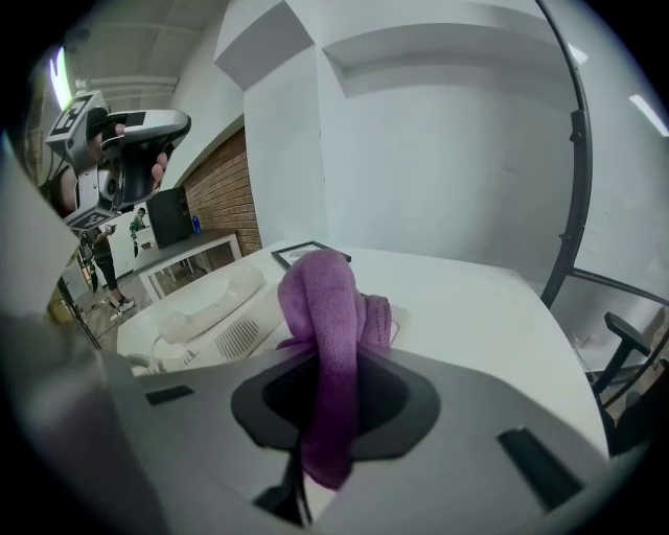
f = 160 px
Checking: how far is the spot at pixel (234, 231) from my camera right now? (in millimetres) approx. 1146 mm
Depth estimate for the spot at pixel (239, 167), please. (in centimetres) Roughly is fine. approx. 89 cm
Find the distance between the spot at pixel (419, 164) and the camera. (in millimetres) approx. 449 mm
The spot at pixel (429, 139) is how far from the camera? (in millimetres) approx. 396 mm
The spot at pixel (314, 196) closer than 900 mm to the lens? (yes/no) yes
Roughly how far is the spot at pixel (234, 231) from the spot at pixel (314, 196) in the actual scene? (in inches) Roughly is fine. approx. 40 in
